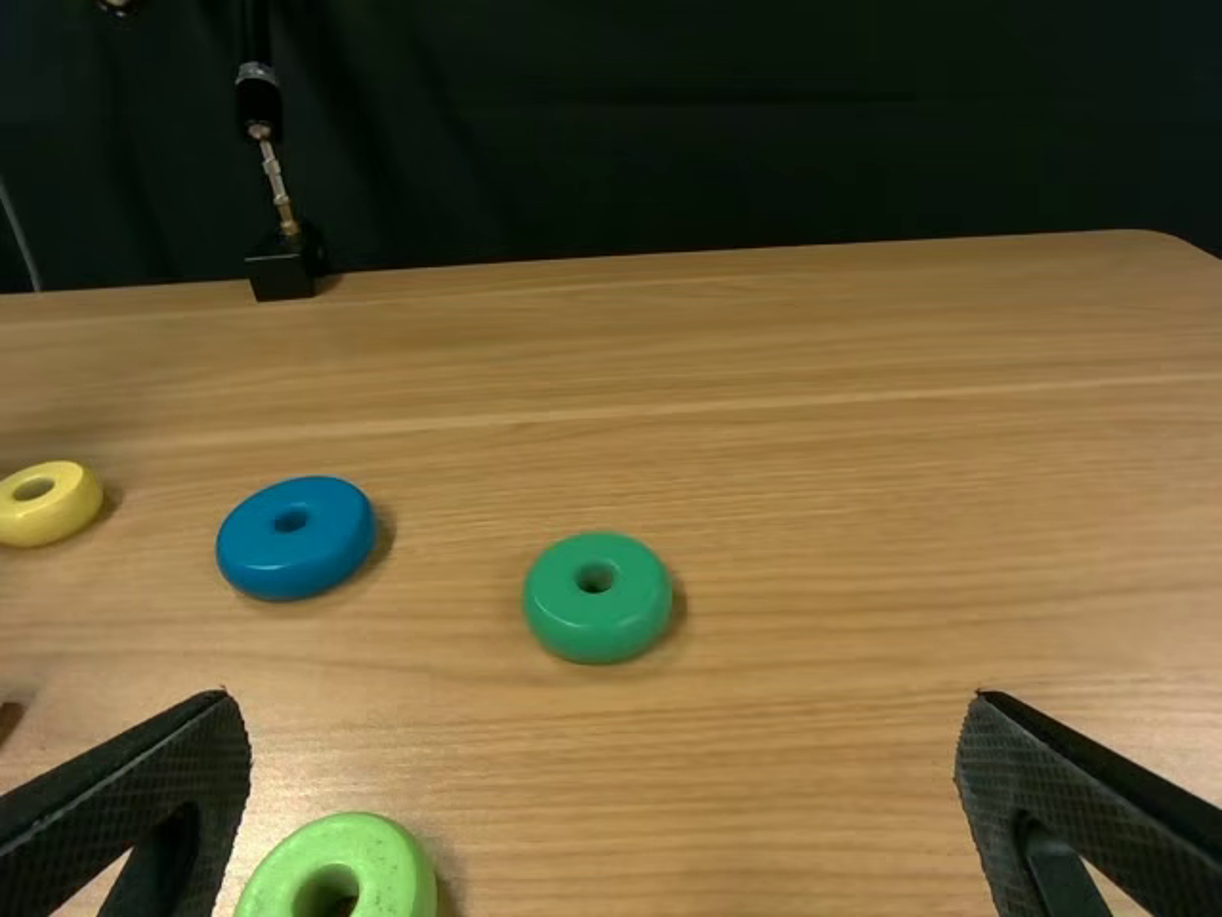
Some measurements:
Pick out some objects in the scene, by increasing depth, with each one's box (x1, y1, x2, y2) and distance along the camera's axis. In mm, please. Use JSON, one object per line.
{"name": "light green ring", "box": [235, 812, 437, 917], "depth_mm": 204}
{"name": "dark green ring", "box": [523, 533, 672, 663], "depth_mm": 278}
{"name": "blue ring", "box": [216, 476, 374, 600], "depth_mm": 316}
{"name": "yellow ring", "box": [0, 460, 103, 548], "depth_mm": 344}

